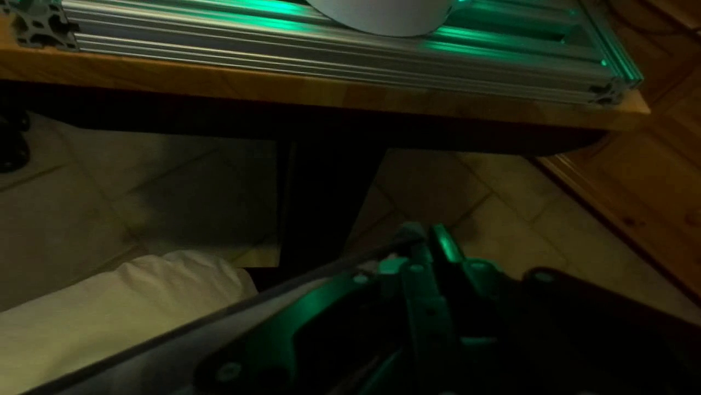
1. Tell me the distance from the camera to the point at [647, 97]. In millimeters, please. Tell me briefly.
1131 millimetres, roughly.
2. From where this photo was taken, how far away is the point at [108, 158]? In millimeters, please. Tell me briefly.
Roughly 1082 millimetres from the viewpoint.
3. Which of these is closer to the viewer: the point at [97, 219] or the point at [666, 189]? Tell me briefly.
The point at [97, 219] is the nearer one.
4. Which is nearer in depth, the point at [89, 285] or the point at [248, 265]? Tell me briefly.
The point at [89, 285], I think.
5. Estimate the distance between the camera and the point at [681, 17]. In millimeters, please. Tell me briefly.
The point at [681, 17] sits about 1014 millimetres away.
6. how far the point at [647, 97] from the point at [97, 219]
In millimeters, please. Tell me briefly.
It comes to 1500 millimetres.
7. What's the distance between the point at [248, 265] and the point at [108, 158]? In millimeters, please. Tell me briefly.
Best guess: 489 millimetres.
